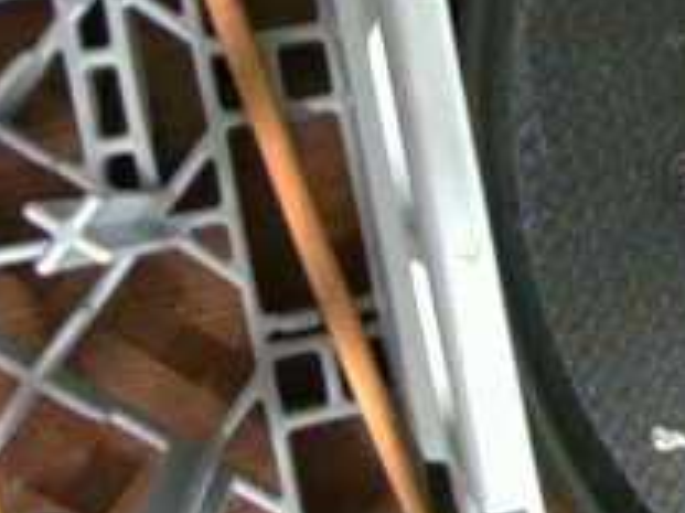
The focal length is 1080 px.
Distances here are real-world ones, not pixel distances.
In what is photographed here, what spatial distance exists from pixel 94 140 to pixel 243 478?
79 millimetres

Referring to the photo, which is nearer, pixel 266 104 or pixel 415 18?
pixel 415 18

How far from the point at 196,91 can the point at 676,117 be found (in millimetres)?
113

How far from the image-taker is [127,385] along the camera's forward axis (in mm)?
263

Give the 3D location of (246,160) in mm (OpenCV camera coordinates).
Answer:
(-20, -21, 249)

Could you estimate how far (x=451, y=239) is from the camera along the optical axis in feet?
0.531

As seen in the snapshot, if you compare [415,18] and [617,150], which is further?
[617,150]

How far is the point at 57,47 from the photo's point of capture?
0.244 metres

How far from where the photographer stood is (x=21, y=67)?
0.242 meters

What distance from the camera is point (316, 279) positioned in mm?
238

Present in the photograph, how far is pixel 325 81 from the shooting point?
0.246 m

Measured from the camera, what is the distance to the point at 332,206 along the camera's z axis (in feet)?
0.840

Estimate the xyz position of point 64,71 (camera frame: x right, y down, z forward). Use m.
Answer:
(-0.057, -0.040, 0.249)

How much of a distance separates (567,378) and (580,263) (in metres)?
0.028

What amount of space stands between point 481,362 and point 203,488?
0.074 meters

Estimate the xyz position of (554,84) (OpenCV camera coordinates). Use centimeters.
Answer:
(5.1, -4.2, 25.7)

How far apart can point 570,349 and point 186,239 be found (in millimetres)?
92

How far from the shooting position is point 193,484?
21.7 cm

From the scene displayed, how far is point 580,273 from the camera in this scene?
26.0cm

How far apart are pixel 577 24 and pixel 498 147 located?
0.120 feet
